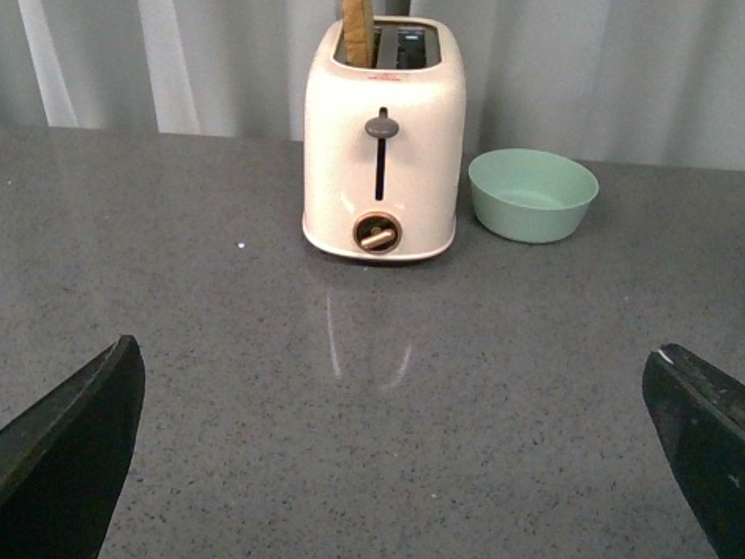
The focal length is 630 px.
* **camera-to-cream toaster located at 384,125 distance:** 45 centimeters
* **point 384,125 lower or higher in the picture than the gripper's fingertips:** higher
